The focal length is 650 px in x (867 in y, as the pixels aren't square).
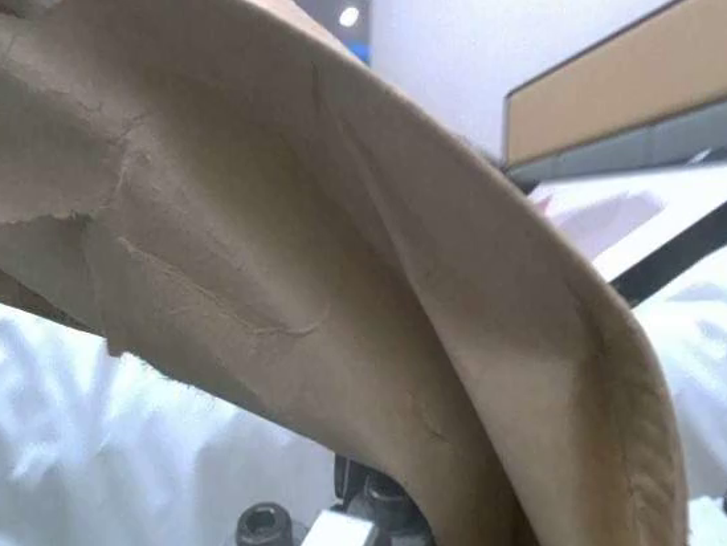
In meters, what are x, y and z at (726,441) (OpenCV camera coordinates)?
(0.346, 0.121, 0.584)

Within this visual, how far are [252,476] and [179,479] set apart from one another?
1.94 inches

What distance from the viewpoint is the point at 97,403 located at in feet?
1.368

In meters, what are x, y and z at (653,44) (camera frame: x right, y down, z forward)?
(0.774, -0.457, 1.692)

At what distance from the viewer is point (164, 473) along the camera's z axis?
16.80 inches

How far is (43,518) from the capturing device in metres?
0.408

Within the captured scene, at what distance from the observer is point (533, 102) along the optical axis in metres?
2.219

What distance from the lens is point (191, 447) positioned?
1.428 feet

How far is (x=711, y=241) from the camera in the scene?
0.725m

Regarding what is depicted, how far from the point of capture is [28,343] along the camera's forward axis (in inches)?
16.40

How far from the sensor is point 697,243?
0.725 metres

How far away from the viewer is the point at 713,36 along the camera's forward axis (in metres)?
1.508

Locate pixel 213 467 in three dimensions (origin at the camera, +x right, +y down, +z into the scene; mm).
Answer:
(-102, 99, 440)
